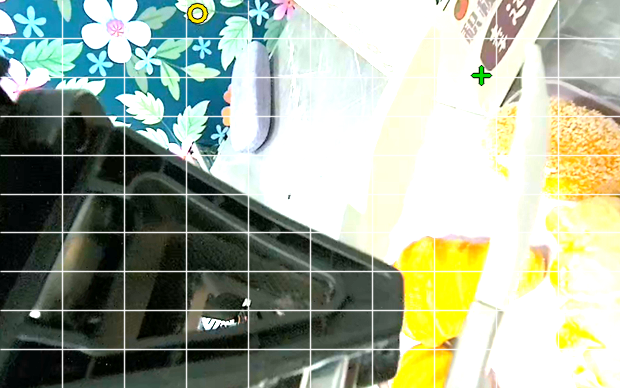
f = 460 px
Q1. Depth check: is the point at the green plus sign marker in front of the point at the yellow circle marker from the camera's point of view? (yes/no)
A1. yes

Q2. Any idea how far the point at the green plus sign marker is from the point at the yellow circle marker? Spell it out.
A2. forty-eight centimetres

